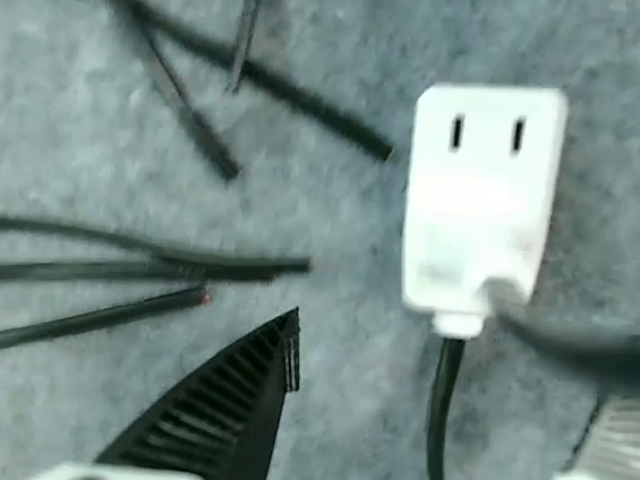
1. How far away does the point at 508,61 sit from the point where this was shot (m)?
~0.120 m.
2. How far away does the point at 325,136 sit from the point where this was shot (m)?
~0.133 m.
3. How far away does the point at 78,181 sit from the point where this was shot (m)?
~0.154 m.
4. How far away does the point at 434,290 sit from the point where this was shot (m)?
~0.120 m.
